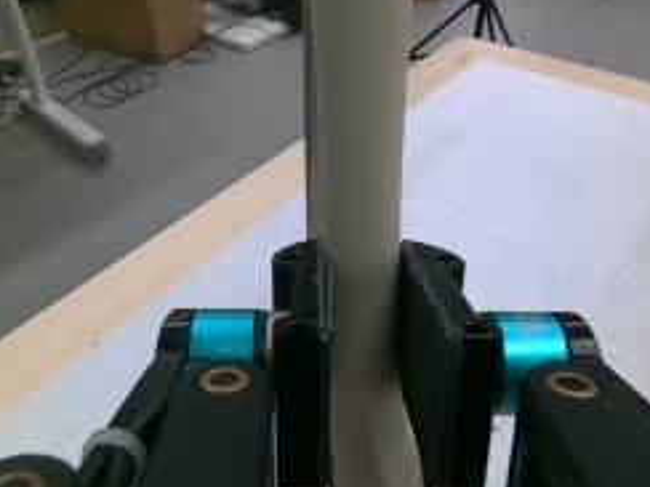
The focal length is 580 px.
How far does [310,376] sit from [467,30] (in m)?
2.564

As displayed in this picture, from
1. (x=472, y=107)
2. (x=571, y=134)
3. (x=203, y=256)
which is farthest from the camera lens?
(x=472, y=107)

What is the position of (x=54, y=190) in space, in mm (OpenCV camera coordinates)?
(-768, -151, 1621)

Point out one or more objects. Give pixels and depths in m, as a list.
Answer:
- handle (355, 105): 0.093 m

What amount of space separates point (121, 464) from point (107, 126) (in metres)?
2.007

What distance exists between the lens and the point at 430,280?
9.2cm

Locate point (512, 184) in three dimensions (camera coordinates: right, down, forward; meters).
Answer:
(0.173, -0.054, 0.542)

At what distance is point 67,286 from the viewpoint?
1.332m

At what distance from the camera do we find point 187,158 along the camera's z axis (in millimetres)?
1755

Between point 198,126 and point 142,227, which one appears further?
point 198,126

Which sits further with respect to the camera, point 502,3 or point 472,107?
point 502,3

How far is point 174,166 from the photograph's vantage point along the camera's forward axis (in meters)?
1.721

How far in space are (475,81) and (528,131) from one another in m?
0.125

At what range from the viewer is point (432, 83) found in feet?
2.346

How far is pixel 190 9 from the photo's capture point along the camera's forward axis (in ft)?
7.542

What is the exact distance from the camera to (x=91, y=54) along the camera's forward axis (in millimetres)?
2327

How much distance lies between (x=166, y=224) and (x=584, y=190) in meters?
1.170

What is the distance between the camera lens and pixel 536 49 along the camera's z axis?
8.000 feet
